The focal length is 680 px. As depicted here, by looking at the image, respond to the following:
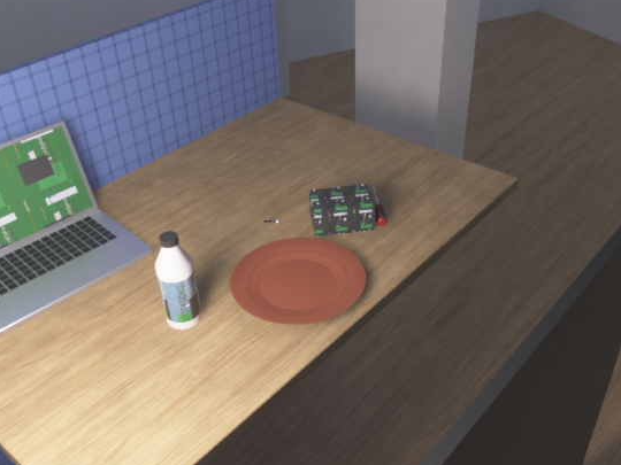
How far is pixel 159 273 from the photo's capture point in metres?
1.102

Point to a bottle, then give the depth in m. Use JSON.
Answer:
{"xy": [177, 283], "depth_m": 1.105}

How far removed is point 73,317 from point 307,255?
17.33 inches

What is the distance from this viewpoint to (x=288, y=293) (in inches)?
48.17

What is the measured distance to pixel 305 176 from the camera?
156.1 cm

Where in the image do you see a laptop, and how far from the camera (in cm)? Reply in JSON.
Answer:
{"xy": [27, 229], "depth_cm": 136.7}

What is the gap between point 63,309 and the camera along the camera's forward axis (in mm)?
1216

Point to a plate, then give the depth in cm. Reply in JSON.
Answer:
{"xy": [298, 280], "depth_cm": 125.1}

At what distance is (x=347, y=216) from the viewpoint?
4.426ft

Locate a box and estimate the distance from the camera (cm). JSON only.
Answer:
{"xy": [342, 210], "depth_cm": 133.9}

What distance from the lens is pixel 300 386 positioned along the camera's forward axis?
216.5 cm

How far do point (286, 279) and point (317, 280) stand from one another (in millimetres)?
58

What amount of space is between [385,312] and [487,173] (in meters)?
0.992

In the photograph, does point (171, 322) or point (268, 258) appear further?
point (268, 258)

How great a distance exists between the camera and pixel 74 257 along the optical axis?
4.333 ft

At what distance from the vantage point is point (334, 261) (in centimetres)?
128.6

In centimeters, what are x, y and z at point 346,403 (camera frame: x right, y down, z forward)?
(11.2, 53.0, 210.1)

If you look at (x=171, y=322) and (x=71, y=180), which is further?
(x=71, y=180)

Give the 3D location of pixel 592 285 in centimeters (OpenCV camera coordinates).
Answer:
(44.3, 8.3, 106.9)

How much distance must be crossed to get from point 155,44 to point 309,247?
61.4 cm
